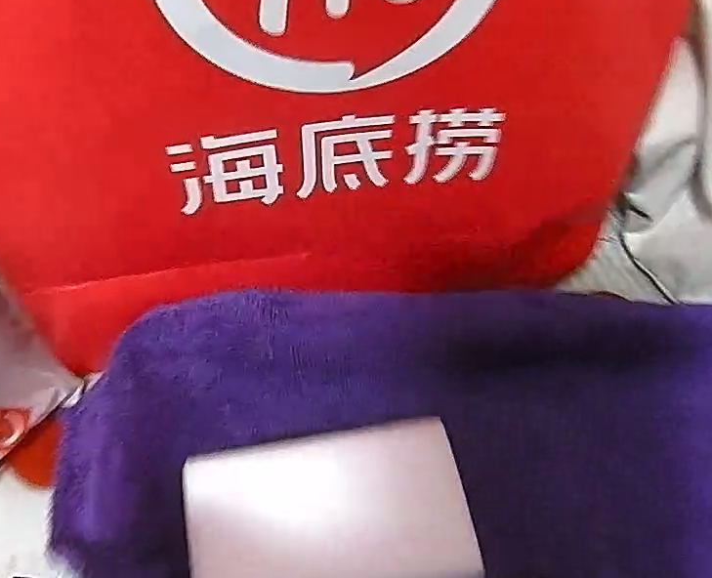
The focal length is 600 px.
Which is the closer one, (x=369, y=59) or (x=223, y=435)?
(x=369, y=59)

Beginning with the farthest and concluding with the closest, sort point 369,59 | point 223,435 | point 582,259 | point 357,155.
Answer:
point 582,259 > point 223,435 > point 357,155 > point 369,59

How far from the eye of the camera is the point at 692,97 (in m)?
0.22

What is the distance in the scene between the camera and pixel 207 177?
0.539 feet

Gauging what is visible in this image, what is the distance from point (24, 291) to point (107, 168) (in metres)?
0.06

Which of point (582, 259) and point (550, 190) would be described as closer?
point (550, 190)

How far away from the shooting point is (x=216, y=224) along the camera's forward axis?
179 millimetres

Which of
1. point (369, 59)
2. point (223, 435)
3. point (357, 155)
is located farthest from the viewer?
point (223, 435)

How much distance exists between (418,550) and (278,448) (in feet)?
0.17

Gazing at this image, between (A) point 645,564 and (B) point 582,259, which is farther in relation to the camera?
(B) point 582,259

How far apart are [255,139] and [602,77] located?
10.6cm

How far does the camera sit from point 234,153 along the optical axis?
0.526 feet

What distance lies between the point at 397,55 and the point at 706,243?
17.4 cm

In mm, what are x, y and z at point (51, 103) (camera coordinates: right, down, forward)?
(-73, -50, 133)

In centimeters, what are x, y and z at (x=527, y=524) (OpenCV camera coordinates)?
(6.1, 7.7, 18.8)

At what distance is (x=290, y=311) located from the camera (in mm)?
201

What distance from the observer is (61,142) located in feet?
0.47

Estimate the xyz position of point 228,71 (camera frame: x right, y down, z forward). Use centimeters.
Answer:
(-3.0, -5.5, 14.1)

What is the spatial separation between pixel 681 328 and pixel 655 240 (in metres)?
0.06

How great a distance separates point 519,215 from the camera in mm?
206

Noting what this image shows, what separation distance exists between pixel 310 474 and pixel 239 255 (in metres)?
0.07

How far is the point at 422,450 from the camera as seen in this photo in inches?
6.78

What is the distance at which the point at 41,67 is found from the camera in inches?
4.90
